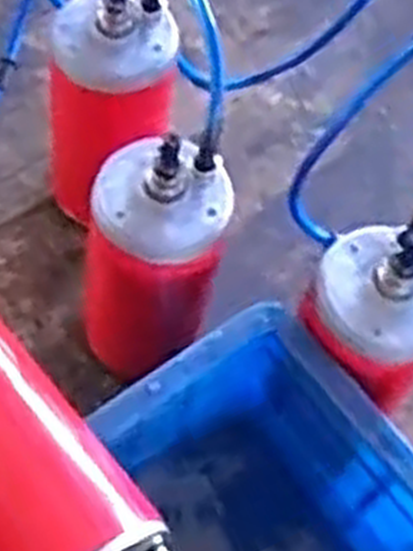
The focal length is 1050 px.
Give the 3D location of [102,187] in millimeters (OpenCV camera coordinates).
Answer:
(-55, -47, 550)

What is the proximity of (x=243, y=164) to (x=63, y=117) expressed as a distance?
0.136 metres

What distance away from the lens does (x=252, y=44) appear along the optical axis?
83.3 cm

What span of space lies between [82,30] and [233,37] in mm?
238

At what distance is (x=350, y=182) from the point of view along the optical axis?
792 millimetres

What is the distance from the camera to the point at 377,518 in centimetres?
57.7

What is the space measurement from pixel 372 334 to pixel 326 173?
271 mm

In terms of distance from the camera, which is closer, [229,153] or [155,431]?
[155,431]

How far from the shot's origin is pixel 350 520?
1.916 ft

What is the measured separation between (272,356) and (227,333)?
28mm

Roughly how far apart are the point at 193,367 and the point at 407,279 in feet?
0.379

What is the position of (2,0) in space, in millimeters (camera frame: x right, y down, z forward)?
(-163, -220, 816)

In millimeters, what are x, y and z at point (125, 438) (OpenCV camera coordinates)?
(-41, 82, 532)

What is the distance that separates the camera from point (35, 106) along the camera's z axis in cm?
77.3

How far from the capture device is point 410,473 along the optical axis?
529 millimetres

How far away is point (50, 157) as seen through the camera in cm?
75.0

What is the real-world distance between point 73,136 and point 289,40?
0.693 feet

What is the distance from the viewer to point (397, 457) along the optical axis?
1.752 ft

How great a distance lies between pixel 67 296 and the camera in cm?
69.7

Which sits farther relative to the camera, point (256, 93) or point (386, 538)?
point (256, 93)
